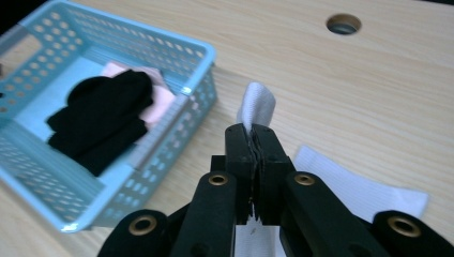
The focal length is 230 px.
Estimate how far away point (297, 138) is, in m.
0.271
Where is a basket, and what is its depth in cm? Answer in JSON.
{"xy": [86, 38], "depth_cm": 38.6}
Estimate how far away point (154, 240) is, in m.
0.052
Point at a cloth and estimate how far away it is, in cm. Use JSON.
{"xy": [96, 125], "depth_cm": 29.2}
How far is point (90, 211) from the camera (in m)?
0.178
